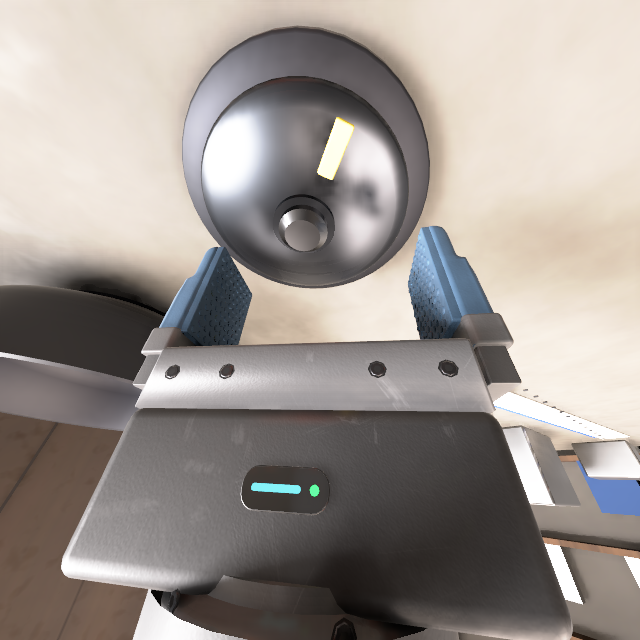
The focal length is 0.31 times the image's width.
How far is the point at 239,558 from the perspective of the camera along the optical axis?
44mm

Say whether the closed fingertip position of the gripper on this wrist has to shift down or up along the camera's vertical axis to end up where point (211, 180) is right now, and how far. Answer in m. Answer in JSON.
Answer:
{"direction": "up", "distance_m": 0.044}

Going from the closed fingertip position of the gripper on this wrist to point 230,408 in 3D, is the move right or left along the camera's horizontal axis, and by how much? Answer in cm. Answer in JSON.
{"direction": "left", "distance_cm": 2.5}

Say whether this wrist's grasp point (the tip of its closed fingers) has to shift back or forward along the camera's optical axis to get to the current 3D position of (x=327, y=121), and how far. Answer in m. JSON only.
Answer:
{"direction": "back", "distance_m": 0.028}

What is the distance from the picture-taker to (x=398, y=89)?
100 millimetres

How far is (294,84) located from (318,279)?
0.346 feet

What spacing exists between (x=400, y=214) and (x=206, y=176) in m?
0.108

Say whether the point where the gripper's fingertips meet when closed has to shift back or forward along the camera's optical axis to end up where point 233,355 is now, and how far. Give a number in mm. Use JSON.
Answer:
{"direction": "back", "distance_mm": 56}

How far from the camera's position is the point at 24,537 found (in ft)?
3.304

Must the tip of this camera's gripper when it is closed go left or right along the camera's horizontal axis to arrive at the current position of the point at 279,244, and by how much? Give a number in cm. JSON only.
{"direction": "left", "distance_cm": 2.7}

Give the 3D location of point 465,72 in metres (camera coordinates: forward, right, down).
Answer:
(0.102, 0.063, -0.108)

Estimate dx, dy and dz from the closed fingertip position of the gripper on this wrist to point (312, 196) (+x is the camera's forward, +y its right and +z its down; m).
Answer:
(-0.004, -0.005, -0.036)

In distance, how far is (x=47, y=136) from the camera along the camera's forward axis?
129mm

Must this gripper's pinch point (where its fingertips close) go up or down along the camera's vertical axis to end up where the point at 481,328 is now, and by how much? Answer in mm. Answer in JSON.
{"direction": "down", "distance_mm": 32}

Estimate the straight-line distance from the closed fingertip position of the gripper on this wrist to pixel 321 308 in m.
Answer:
0.116

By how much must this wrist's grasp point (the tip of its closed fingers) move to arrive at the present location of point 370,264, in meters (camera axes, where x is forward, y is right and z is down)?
(0.039, 0.035, -0.010)

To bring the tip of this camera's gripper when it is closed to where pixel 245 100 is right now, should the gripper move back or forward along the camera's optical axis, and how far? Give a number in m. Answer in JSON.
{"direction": "back", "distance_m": 0.029}

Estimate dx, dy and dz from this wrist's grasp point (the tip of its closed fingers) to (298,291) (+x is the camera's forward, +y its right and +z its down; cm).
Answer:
(9.5, -2.2, 0.2)

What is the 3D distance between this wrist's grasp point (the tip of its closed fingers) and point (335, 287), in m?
0.089

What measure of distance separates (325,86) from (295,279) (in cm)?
10.7
